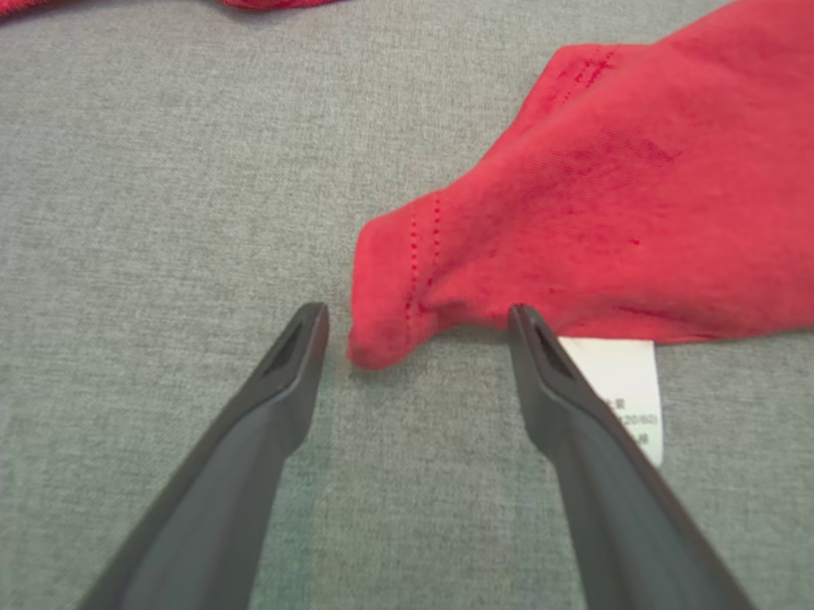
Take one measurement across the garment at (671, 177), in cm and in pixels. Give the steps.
Actual size ≈ 8.3 cm
Opposite edges: (663, 39), (681, 341)
Size in the image = √((681 − 663)² + (341 − 39)²) = 303 px
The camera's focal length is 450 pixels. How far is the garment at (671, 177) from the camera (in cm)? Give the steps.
Distance from the camera = focal length × actual size / size in the image = 450 × 8.3 / 303 = 12.3 cm
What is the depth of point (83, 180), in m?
0.13
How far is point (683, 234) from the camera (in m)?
0.11
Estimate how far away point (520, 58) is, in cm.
17.3
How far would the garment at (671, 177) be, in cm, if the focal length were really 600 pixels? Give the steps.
Distance from the camera = focal length × actual size / size in the image = 600 × 8.3 / 303 = 16.4 cm
